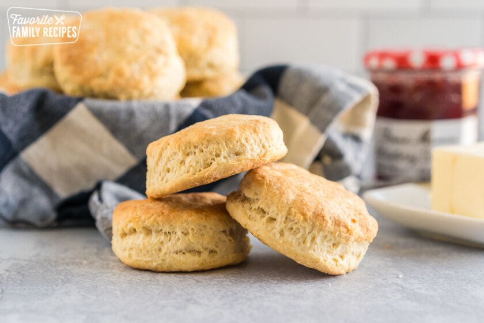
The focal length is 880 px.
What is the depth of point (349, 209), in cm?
39.3
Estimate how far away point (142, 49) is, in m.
0.48
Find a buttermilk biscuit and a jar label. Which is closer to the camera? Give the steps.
Buttermilk biscuit: at (303, 217), depth ~ 37.4 cm
Jar label: at (417, 144), depth ~ 58.1 cm
Comparison: 37.4 < 58.1
Closer to the camera: buttermilk biscuit
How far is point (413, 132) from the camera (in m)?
0.58
